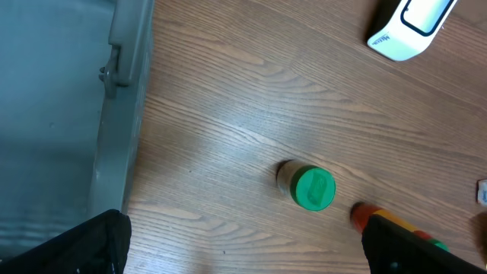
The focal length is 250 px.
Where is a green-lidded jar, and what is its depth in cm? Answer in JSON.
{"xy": [307, 185], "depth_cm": 36.1}
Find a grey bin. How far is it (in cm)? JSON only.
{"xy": [71, 113], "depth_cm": 35.9}
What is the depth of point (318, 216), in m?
0.462
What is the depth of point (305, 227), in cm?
45.8
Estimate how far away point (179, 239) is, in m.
0.410
